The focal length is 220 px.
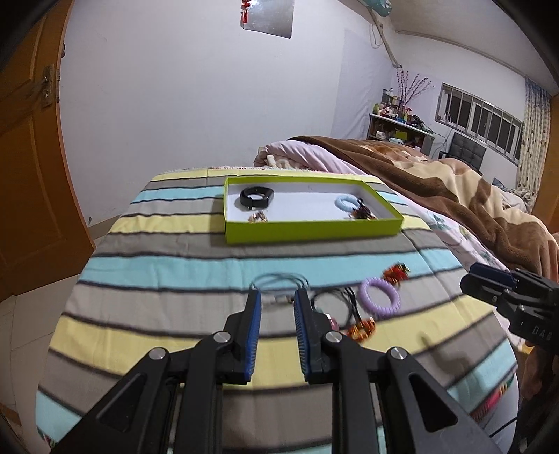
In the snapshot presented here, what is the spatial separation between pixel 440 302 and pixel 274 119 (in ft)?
5.020

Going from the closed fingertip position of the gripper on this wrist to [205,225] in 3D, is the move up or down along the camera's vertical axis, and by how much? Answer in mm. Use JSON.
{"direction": "up", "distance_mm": 55}

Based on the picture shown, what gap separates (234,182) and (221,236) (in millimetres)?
134

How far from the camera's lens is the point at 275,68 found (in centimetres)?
112.8

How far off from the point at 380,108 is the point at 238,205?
2525mm

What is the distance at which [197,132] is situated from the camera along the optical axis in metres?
1.122

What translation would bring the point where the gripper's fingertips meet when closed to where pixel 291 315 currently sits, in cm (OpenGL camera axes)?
(1.5, -3.8, -6.7)

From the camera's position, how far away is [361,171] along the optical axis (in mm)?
625

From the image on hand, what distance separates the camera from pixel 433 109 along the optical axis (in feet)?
5.396

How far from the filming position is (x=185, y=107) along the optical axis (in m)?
0.982

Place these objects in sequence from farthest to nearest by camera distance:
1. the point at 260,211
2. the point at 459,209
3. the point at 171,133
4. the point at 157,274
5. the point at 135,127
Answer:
the point at 171,133
the point at 135,127
the point at 459,209
the point at 260,211
the point at 157,274

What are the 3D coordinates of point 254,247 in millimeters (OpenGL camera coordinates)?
(-28, -9, -269)

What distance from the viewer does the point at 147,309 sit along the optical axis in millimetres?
179

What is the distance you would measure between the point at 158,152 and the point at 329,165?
97.9 cm

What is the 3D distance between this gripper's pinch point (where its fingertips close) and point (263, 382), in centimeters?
7.9

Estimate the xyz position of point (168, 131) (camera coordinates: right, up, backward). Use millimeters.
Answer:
(-622, 624, -1008)

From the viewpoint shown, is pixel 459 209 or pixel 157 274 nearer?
pixel 157 274

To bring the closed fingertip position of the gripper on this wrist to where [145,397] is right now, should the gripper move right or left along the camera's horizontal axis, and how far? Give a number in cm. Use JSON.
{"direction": "left", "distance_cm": 3.6}

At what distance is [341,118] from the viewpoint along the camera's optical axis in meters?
1.776

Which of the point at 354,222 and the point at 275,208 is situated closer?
the point at 354,222

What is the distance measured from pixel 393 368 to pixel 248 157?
155.1cm

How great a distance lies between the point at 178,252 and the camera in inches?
9.79

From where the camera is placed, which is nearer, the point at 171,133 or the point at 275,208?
the point at 275,208

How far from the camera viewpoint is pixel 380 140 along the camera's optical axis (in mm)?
2035

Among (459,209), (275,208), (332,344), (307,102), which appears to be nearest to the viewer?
(332,344)

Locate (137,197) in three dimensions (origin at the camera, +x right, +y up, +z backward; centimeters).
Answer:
(-27.5, 8.5, -35.7)

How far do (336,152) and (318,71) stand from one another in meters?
1.213
